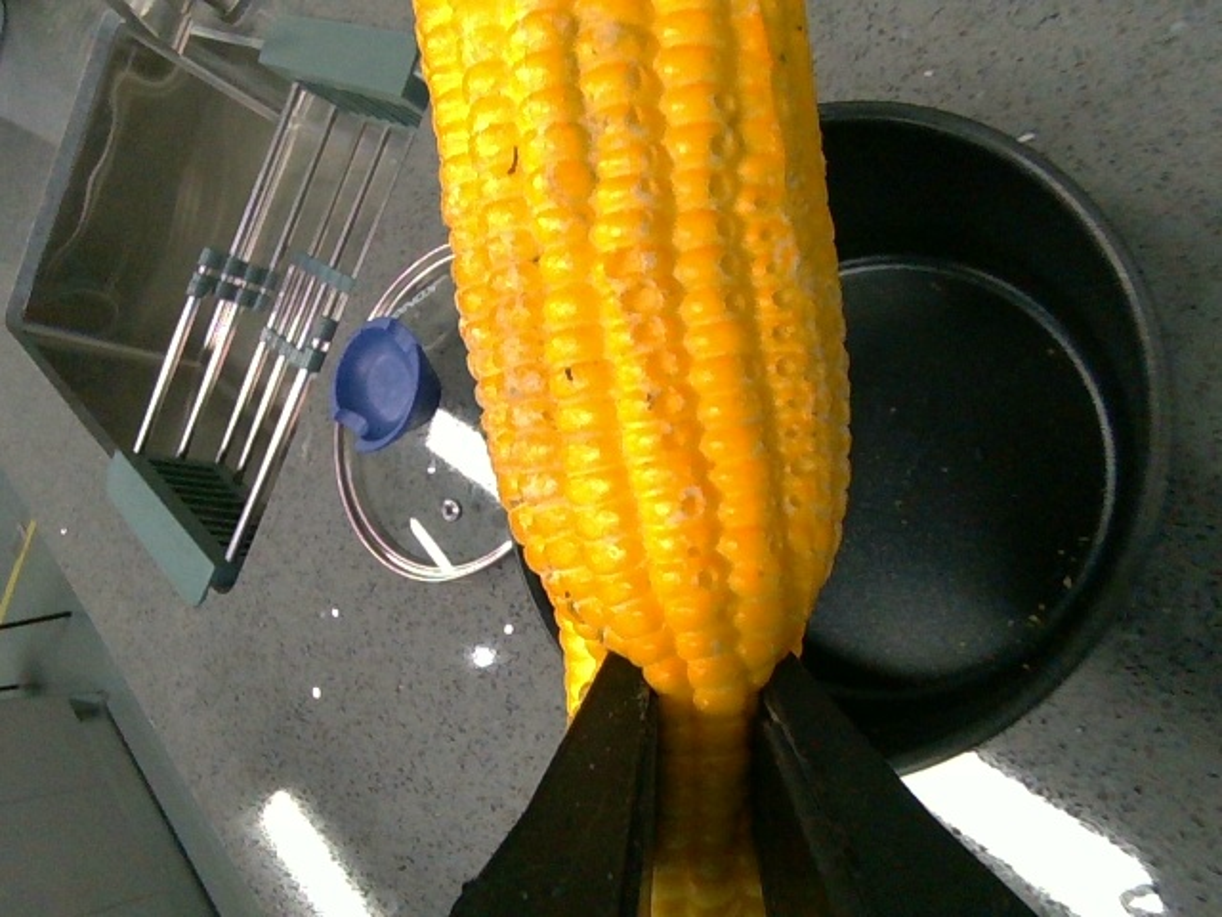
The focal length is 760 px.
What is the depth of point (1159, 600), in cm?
20.4
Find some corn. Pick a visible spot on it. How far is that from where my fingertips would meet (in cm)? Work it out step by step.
Where the fingertips would meet: pixel (671, 638), depth ≈ 10.0 cm
Corn: pixel (634, 195), depth ≈ 8.0 cm
Ahead = object depth - fingertip depth = 8.0 - 10.0 = -2.0 cm
Right of the fingertips ≈ -0.5 cm
Down from the fingertips ≈ -5.1 cm
Distance = sqrt(ahead^2 + right^2 + down^2) = sqrt((-2.0)^2 + (-0.5)^2 + (-5.1)^2) = 5.5 cm
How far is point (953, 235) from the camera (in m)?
0.221
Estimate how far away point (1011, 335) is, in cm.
23.1
